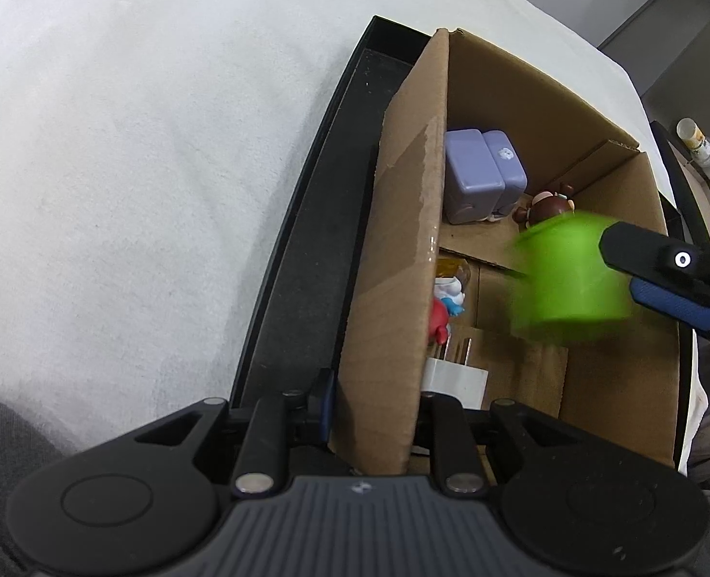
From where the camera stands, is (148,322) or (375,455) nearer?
(375,455)

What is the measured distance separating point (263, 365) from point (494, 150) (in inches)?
6.26

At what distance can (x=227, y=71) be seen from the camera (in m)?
0.20

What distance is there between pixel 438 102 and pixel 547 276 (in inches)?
3.31

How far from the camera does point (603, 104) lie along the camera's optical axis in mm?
352

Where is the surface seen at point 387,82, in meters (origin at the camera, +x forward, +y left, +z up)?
(0.232, -0.023, 0.150)

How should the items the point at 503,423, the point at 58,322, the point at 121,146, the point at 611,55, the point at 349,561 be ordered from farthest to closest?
the point at 611,55, the point at 121,146, the point at 58,322, the point at 503,423, the point at 349,561

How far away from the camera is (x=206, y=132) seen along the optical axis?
0.605 ft

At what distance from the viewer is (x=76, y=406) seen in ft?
0.42

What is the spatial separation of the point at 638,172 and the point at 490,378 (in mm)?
155

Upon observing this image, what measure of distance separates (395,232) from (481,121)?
0.11 meters

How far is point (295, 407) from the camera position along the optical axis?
0.341 feet

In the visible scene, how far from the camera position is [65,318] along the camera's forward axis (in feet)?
0.45

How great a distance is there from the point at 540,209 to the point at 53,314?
278mm

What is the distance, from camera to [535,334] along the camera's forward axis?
15.3 cm

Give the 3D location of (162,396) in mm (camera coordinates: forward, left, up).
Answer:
(144, 88, -49)

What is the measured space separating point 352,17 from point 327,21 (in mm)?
29

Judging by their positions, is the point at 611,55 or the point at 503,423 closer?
the point at 503,423

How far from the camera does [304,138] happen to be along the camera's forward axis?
0.658 ft

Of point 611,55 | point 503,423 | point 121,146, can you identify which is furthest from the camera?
point 611,55

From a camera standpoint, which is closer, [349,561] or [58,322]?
[349,561]

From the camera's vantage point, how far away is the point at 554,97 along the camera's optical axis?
0.15 m

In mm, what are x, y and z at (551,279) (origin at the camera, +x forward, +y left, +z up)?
(137, -83, 4)
